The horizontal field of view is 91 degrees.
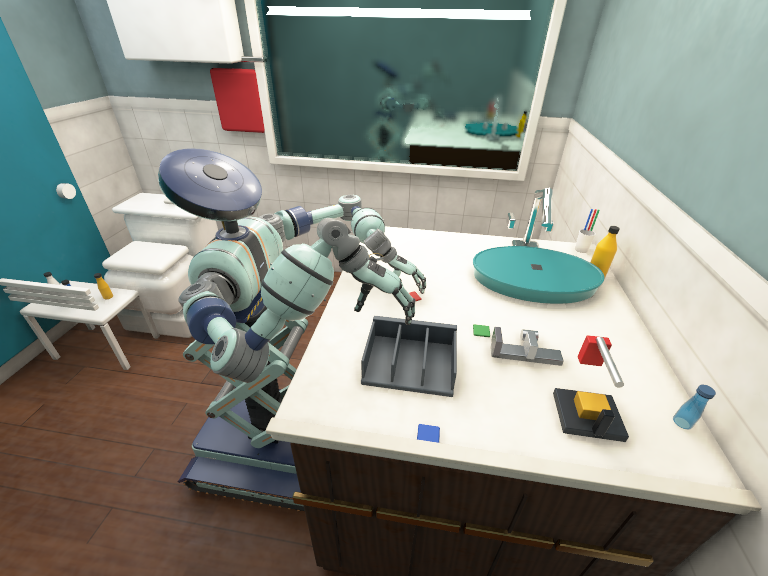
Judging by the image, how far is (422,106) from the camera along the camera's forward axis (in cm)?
235.9

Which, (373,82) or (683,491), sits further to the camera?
(373,82)

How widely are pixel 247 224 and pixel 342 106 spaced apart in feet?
5.102

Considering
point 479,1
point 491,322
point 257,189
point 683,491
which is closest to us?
point 683,491

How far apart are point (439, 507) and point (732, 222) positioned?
1066mm

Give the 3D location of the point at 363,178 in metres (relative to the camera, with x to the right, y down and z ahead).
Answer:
(-0.147, -0.783, 2.709)

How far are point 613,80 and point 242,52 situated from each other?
208.6 cm

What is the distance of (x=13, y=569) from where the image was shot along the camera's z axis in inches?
57.17

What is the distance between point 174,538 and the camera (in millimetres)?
1548

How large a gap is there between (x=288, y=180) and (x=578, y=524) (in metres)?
2.608

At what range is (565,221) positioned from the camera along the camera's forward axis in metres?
2.223

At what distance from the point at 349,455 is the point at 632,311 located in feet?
3.668

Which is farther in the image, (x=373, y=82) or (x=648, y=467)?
(x=373, y=82)

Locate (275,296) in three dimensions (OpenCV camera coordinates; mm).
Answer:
(-199, 16, 697)

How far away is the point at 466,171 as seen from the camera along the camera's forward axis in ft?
8.259

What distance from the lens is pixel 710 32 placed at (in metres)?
1.127

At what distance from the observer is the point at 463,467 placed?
0.909 metres

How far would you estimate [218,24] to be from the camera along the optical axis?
213.5 cm

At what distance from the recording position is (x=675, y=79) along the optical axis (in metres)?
1.278

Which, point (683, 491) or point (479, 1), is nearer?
point (683, 491)

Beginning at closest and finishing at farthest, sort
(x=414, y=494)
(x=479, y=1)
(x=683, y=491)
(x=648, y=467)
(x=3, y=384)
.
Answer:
(x=683, y=491) < (x=648, y=467) < (x=414, y=494) < (x=479, y=1) < (x=3, y=384)

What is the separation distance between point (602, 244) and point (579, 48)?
1347 millimetres

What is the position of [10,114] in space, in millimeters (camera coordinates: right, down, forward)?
(-1966, -913, 1995)
